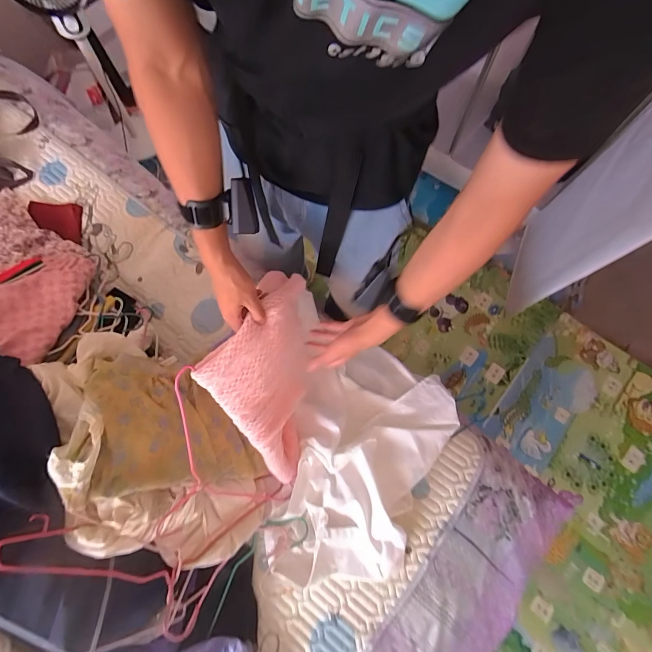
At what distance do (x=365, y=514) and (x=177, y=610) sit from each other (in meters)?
0.367

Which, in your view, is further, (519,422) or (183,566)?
(519,422)

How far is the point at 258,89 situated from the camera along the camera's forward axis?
14.72 inches

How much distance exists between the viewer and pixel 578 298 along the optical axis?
1.325 m

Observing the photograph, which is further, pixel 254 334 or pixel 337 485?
pixel 337 485

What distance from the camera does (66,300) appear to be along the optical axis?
747mm

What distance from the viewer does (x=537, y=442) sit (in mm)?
1156

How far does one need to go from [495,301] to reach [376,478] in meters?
0.908

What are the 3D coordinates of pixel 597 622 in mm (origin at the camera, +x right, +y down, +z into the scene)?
(789, 861, 1009)

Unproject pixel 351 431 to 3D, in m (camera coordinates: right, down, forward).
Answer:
(0.054, 0.219, 0.720)

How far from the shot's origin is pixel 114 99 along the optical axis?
131.7cm

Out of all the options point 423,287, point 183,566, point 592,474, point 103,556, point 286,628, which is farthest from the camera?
point 592,474

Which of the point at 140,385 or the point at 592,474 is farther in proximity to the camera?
the point at 592,474

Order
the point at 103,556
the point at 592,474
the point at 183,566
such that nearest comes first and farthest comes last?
1. the point at 103,556
2. the point at 183,566
3. the point at 592,474

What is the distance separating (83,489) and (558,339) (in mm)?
1417

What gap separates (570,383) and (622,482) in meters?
0.327

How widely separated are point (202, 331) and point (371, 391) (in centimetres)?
43.7

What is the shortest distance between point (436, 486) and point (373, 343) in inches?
15.74

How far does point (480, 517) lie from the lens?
2.289 ft

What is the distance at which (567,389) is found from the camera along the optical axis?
1207 millimetres

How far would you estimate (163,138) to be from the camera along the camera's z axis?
377 mm

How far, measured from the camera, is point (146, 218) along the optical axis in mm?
932

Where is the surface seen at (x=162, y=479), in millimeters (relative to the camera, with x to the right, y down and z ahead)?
(-267, 251, 569)
